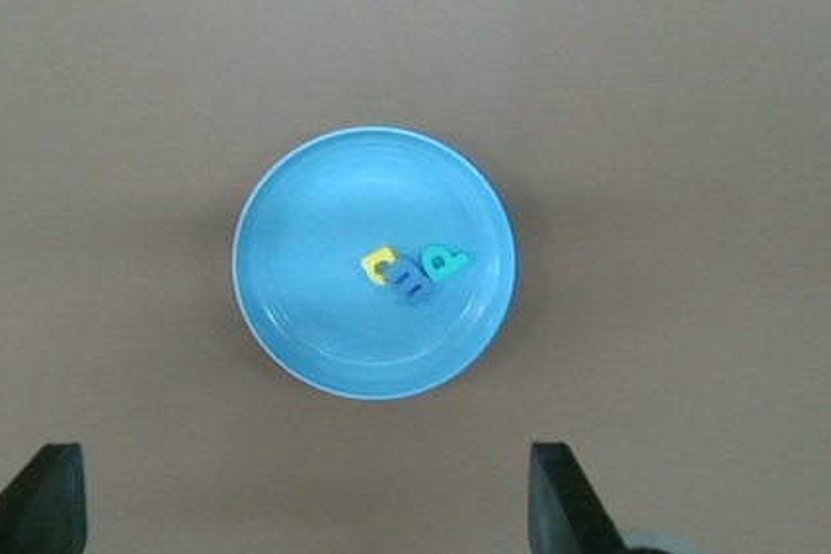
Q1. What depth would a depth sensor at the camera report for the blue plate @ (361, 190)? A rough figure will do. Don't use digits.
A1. fifty-four centimetres

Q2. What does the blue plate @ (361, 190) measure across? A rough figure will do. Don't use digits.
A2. twenty centimetres

